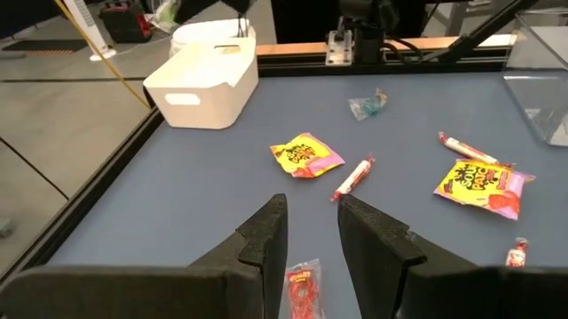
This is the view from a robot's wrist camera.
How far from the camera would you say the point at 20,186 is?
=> Around 176 centimeters.
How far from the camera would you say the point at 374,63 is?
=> Around 54 centimeters.
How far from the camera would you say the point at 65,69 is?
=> Around 321 centimeters.
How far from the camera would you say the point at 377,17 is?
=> Around 49 centimeters.
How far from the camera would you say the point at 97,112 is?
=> Around 237 centimeters.
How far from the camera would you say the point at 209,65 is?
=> Around 56 centimeters.
